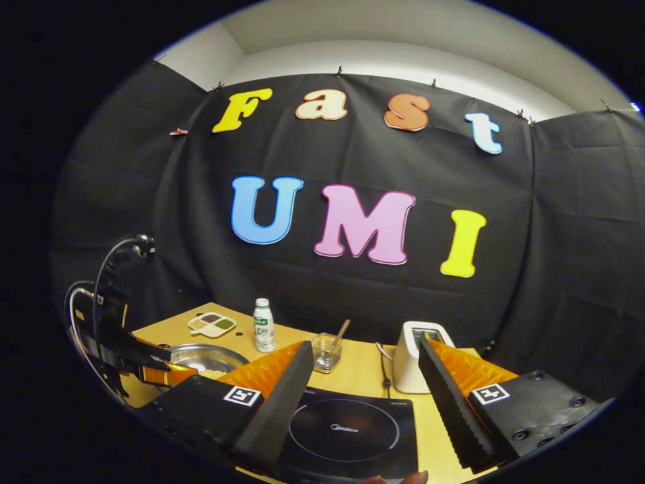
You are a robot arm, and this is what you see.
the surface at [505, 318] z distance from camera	0.723 m
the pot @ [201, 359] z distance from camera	0.443 m
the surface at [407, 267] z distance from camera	0.833 m
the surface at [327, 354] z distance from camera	0.540 m
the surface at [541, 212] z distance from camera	0.630 m
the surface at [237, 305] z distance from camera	0.989 m
